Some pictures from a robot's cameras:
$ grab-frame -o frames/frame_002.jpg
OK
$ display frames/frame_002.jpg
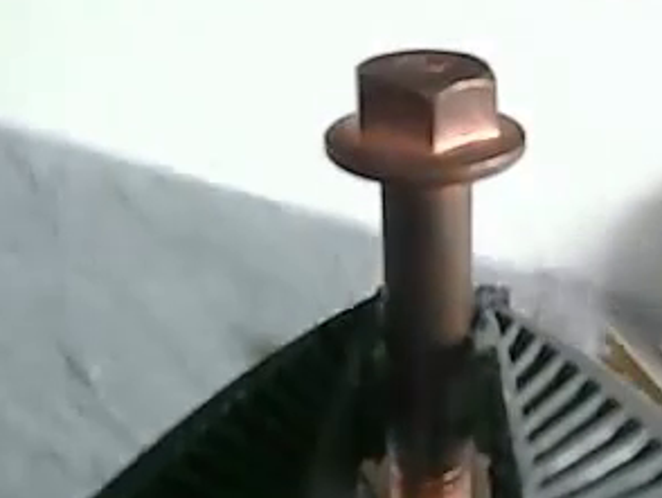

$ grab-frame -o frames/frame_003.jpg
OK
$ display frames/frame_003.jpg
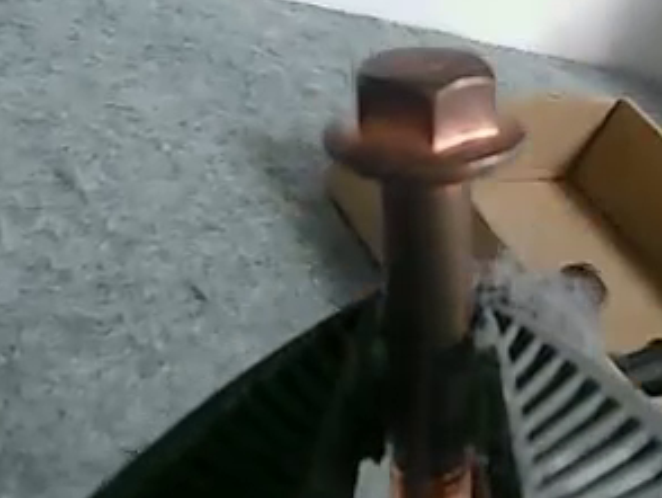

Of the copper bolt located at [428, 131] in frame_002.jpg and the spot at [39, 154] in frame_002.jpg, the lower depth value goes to the copper bolt located at [428, 131] in frame_002.jpg.
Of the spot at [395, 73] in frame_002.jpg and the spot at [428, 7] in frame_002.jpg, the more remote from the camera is the spot at [428, 7] in frame_002.jpg.
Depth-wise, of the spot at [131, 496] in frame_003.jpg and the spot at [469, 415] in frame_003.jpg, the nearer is the spot at [131, 496] in frame_003.jpg.
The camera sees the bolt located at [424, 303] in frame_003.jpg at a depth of 10.9 centimetres.
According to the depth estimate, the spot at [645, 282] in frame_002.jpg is 68.5 centimetres from the camera.
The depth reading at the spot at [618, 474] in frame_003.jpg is 8.8 centimetres.
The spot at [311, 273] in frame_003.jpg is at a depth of 35.0 centimetres.
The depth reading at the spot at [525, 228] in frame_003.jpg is 42.6 centimetres.
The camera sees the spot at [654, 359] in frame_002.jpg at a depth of 63.1 centimetres.
